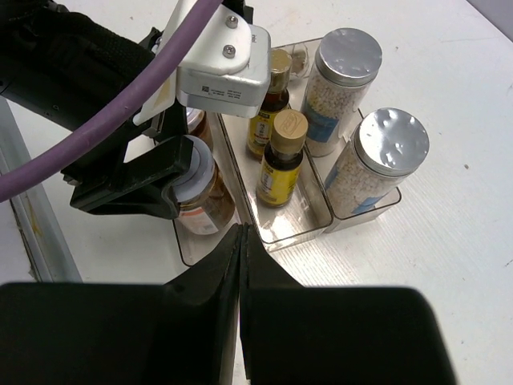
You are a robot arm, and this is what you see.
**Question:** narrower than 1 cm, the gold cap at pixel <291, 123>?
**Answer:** nope

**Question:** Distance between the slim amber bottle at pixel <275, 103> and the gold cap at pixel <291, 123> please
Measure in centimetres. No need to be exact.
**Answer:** roughly 6 cm

